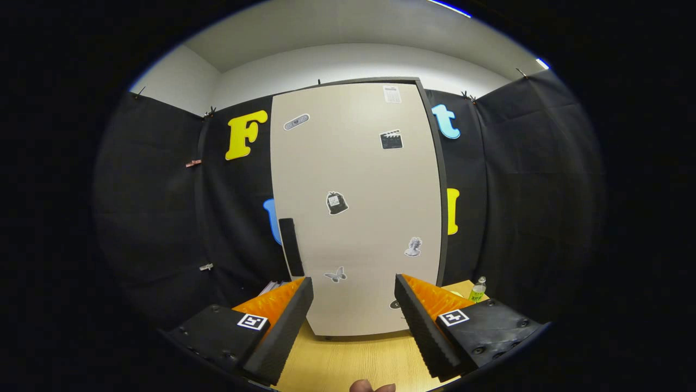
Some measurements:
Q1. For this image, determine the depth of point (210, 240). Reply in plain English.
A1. Relative to the camera, point (210, 240) sits at a depth of 28.3in.

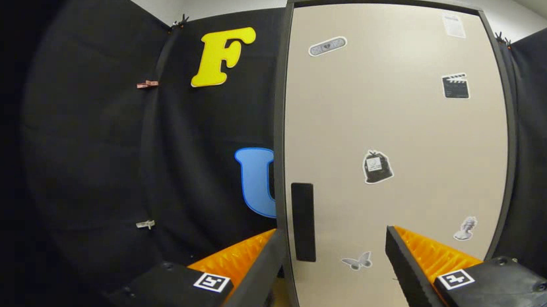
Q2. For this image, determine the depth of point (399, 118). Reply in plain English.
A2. Relative to the camera, point (399, 118) sits at a depth of 10.0in.

